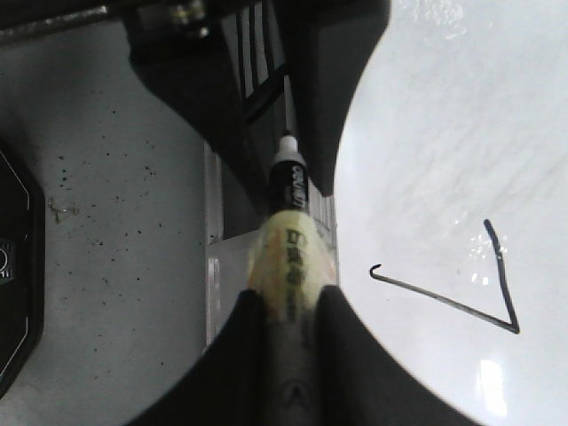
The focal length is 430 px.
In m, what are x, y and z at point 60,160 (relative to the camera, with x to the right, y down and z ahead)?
(-0.512, -0.098, 0.990)

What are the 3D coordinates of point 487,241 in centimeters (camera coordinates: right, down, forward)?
(10.7, 2.0, 23.5)

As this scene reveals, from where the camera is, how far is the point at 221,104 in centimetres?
11.4

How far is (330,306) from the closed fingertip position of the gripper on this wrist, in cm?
2.1

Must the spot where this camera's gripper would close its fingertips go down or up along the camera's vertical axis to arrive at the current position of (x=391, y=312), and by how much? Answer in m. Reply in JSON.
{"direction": "down", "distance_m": 0.032}

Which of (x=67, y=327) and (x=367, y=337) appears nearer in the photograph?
(x=367, y=337)

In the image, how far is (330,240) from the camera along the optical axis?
0.902 feet

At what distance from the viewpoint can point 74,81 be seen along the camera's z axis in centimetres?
103.3

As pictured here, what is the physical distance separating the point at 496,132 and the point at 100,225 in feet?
3.077

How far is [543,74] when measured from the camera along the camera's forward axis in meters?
0.231

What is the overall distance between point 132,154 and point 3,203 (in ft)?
1.011

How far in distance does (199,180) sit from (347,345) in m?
1.062

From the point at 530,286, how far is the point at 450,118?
0.100 m

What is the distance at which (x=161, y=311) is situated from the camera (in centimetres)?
102.2

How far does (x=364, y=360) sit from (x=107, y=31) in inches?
47.07

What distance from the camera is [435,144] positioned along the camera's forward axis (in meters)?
0.254

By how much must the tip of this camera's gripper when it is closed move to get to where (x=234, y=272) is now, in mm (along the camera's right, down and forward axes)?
(-70, 59, 451)

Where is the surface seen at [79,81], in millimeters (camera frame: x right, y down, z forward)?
(-493, -290, 1039)

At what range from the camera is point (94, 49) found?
1066mm

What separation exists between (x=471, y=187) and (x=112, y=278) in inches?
36.10

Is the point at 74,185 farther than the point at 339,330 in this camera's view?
Yes

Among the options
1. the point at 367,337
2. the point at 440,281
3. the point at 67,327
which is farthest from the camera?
the point at 67,327

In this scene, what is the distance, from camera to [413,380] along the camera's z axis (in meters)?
0.072

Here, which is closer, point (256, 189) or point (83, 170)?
point (256, 189)

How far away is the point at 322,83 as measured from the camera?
0.118m

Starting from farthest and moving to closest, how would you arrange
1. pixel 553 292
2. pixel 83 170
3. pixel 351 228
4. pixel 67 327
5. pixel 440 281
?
1. pixel 83 170
2. pixel 67 327
3. pixel 351 228
4. pixel 440 281
5. pixel 553 292

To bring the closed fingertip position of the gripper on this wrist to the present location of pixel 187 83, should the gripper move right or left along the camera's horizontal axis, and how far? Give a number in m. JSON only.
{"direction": "left", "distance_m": 0.025}
